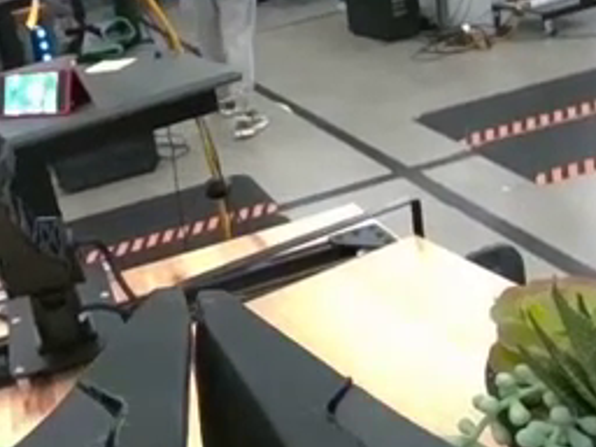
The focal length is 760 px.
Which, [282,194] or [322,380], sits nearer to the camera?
[322,380]

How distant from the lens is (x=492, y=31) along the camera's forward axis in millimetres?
4682

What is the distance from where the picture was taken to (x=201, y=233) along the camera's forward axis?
2.889 m

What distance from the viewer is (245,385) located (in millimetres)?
77

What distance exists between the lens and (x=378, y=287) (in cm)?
57.0

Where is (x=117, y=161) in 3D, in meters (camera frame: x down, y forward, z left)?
(-0.292, 3.483, 0.853)

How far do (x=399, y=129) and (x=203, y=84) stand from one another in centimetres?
250.9

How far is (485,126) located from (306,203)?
0.961m

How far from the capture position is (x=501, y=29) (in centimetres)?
475.5

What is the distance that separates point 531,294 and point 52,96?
3.126 ft

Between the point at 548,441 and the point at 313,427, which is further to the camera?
the point at 548,441

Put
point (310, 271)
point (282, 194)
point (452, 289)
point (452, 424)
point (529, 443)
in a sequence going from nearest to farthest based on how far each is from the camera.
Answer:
point (529, 443), point (452, 424), point (452, 289), point (310, 271), point (282, 194)

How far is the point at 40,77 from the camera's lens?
1178 millimetres

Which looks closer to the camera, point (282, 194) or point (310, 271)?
point (310, 271)

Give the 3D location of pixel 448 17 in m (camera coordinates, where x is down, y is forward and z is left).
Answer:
(-1.253, 4.806, -0.878)

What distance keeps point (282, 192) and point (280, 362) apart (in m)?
3.097

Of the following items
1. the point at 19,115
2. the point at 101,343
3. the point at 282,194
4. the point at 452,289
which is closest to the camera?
the point at 452,289

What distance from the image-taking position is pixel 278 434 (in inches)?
2.67

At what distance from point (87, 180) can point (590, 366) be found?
10.972 ft

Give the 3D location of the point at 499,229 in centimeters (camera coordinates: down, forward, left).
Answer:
(1.4, 267.6, -63.6)

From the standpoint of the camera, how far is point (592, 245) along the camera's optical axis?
8.289 ft

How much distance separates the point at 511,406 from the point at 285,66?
4.743 metres

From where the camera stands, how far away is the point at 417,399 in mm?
458
